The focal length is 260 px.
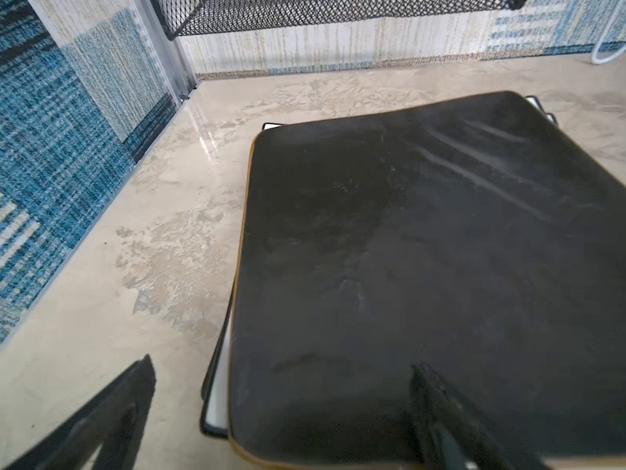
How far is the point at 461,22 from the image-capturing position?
1.124 ft

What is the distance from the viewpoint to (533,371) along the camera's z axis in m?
0.11

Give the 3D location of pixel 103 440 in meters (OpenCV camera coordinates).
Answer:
(-0.052, 0.048, 0.060)

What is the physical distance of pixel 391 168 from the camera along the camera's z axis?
0.18 meters

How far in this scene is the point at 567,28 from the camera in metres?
0.34

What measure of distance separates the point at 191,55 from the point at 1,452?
455 mm

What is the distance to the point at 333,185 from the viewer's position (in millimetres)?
171

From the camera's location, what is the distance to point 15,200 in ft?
0.70

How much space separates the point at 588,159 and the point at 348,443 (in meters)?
0.19

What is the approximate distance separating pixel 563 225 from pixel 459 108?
0.344 feet

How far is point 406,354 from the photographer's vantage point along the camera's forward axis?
0.11 meters

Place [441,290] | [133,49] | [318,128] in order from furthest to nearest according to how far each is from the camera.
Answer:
[133,49], [318,128], [441,290]

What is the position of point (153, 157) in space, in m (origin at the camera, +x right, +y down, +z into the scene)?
(-0.181, -0.082, 0.277)

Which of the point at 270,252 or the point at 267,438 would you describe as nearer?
the point at 267,438

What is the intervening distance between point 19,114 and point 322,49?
1.162 ft

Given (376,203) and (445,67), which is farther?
(445,67)

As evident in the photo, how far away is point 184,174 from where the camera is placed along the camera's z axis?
0.840 ft
